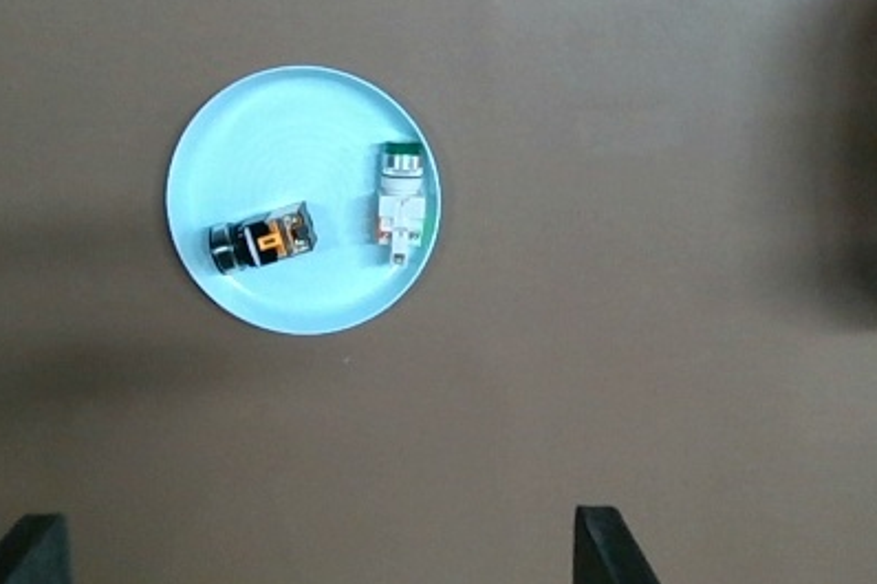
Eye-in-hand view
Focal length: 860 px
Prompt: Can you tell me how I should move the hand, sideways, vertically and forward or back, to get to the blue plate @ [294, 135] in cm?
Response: Left: 5.0 centimetres / up: 7.3 centimetres / forward: 42.6 centimetres

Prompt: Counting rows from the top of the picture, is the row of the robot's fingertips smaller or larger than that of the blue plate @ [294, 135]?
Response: Larger

